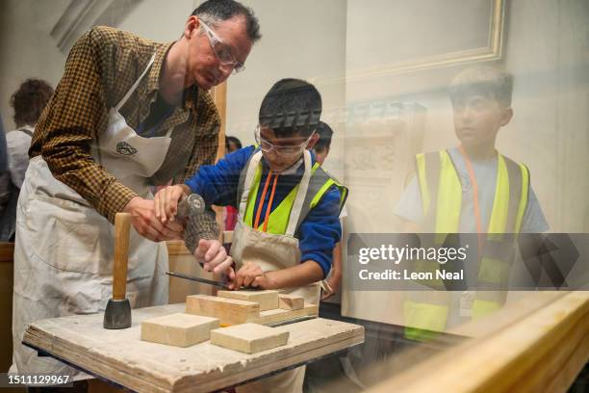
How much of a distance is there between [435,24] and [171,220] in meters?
0.70

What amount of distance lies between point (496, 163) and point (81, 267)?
0.88 m

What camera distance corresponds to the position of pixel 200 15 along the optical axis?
2.64ft

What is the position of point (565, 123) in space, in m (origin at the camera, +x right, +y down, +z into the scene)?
(0.77, -0.21, 1.17)

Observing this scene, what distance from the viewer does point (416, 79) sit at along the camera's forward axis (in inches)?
36.0

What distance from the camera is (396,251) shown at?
856mm

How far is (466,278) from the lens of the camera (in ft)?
2.93

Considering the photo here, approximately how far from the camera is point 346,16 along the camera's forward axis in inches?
35.9

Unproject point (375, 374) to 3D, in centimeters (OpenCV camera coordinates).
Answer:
(16, 36, 82)

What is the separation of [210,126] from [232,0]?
255mm

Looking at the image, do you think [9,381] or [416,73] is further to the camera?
[416,73]

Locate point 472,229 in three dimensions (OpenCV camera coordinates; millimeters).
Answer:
(394, 74, 911)

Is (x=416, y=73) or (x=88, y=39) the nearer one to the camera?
(x=88, y=39)

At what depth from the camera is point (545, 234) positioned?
111 centimetres

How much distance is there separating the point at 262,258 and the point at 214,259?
0.10m

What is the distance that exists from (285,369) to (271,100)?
0.52m

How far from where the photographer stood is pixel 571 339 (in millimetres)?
1116

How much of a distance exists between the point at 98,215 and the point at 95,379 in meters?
0.29

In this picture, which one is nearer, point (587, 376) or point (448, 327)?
point (448, 327)

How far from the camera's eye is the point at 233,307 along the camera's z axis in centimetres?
74

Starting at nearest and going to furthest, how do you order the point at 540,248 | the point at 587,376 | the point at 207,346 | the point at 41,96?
the point at 207,346, the point at 41,96, the point at 540,248, the point at 587,376

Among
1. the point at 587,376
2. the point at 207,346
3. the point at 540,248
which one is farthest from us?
the point at 587,376

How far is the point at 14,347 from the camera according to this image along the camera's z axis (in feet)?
2.34
